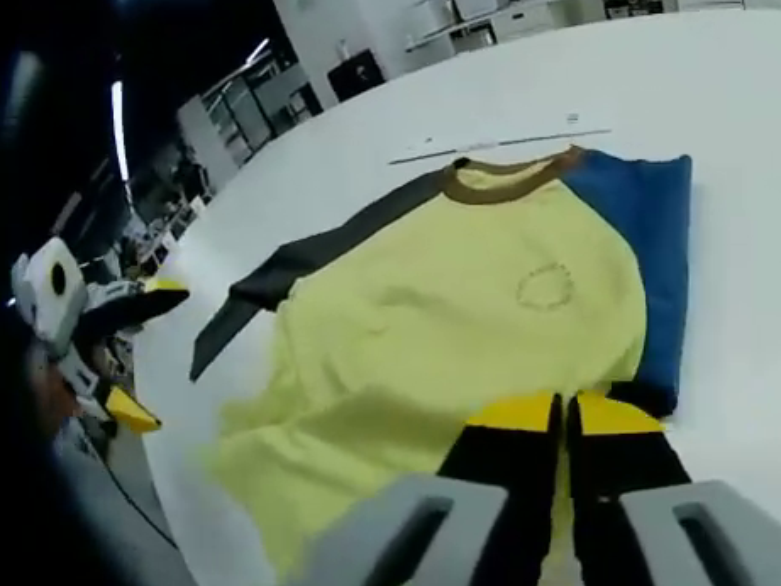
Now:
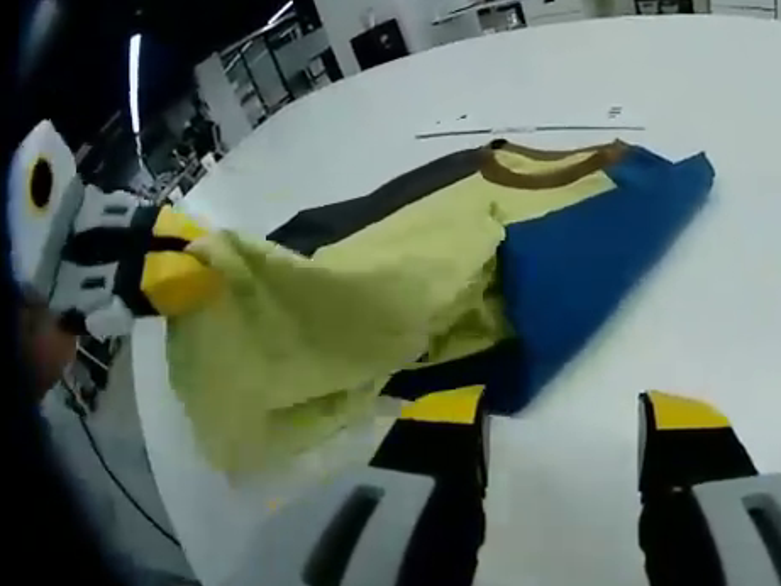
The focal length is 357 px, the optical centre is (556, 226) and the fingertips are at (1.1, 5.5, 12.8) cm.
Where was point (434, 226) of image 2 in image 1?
[402, 250]
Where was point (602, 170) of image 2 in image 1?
[558, 177]
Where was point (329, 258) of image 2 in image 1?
[306, 289]
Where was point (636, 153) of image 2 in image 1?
[590, 157]
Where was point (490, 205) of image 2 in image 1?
[454, 224]
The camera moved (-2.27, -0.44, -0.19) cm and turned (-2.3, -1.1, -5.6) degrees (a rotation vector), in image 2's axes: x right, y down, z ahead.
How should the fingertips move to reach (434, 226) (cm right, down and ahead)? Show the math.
Match in image 1: (402, 250)
Lens distortion: too large to triangulate
Estimated depth ≈ 26.9 cm
Right of the camera ≈ -9.6 cm
Down from the camera ≈ 0.0 cm
Offset = (right, down, depth) - fingertips = (-9.6, 0.0, 26.9) - (1.1, 5.5, 12.8) = (-10.7, -5.5, 14.1) cm
Would the fingertips close on that exact spot? no
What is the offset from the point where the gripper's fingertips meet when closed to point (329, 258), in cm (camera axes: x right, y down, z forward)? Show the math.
Match in image 1: (306, 289)
Lens distortion: too large to triangulate
Estimated depth ≈ 25.8 cm
Right of the camera ≈ -19.3 cm
Down from the camera ≈ 2.7 cm
Offset = (right, down, depth) - fingertips = (-19.3, 2.7, 25.8) - (1.1, 5.5, 12.8) = (-20.4, -2.8, 13.0) cm
Would the fingertips close on that exact spot? no
